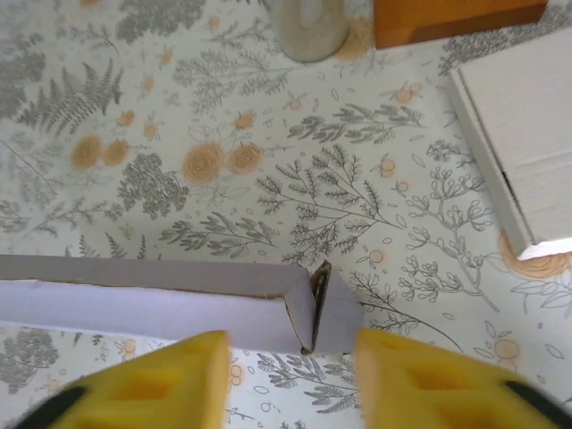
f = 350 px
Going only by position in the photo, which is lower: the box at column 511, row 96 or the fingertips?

the fingertips

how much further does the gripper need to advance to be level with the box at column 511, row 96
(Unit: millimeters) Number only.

158

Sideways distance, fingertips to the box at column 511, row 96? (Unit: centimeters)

right: 14.1

